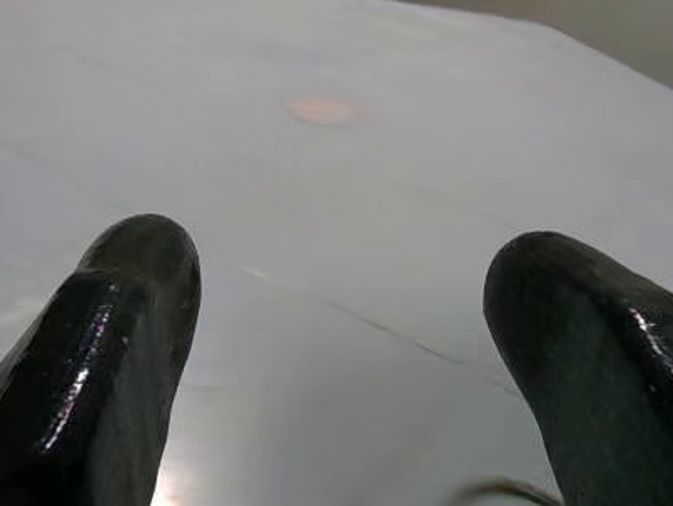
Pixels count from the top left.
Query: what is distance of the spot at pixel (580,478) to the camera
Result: Around 3.2 inches
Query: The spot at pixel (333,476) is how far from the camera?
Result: Around 6.7 inches
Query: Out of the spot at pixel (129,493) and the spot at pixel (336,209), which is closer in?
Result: The spot at pixel (129,493)
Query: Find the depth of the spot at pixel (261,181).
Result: Around 11.9 inches
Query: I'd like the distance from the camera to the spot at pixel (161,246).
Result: Around 3.5 inches
